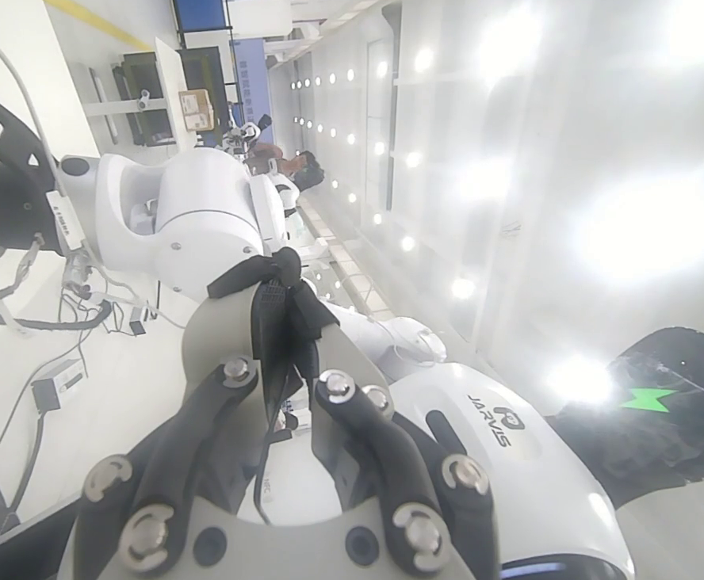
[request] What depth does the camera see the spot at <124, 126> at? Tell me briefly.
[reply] That's 2.58 meters.
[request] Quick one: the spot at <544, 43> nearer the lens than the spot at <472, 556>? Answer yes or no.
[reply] No
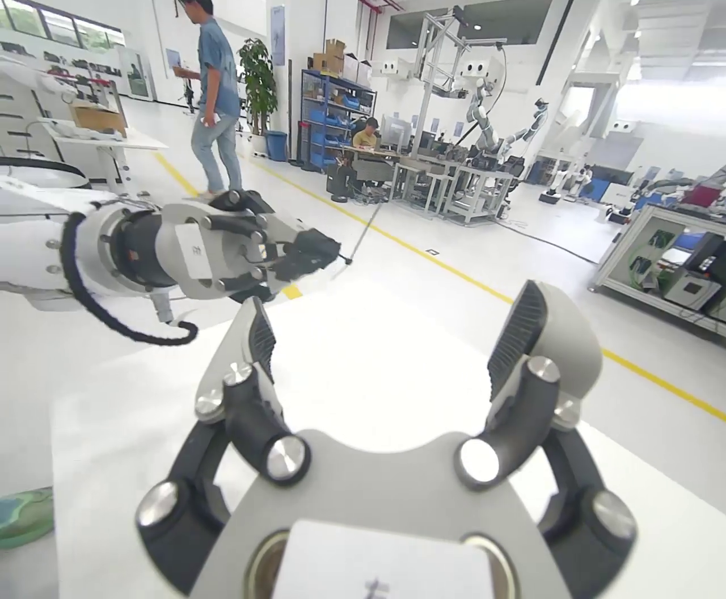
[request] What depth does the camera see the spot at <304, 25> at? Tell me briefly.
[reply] That's 3.96 meters.
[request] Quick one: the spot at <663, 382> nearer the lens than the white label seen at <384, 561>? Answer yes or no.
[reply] No
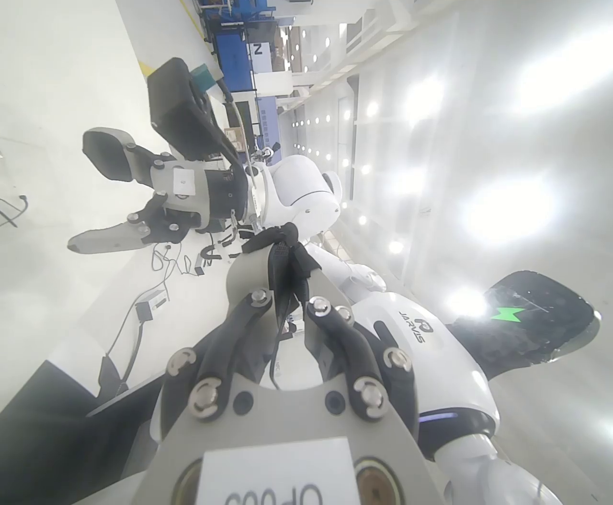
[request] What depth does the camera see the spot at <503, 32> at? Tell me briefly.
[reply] That's 3.08 meters.
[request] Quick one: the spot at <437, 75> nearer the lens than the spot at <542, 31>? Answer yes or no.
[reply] No
